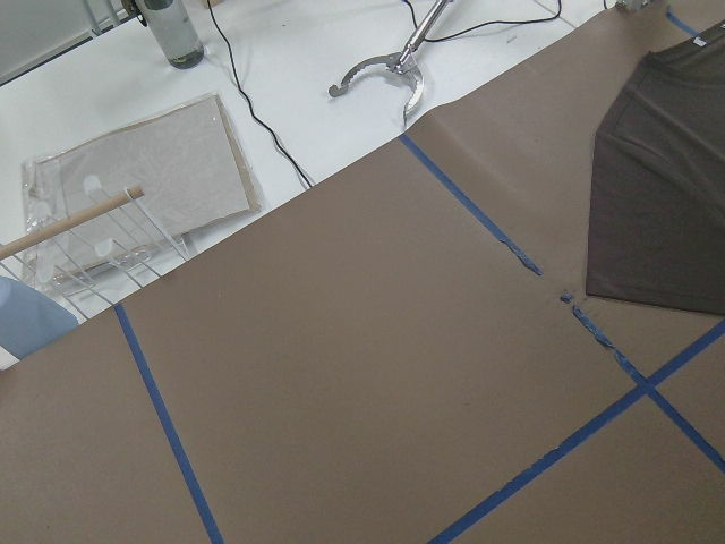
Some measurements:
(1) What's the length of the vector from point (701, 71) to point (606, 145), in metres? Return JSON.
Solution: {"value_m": 0.17}
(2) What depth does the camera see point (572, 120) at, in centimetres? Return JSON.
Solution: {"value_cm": 65}
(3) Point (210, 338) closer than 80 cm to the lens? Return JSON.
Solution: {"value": true}
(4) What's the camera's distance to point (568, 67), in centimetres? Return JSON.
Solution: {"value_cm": 69}
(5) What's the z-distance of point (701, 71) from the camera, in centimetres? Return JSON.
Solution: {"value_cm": 65}
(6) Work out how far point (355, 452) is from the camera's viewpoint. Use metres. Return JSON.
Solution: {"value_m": 0.50}
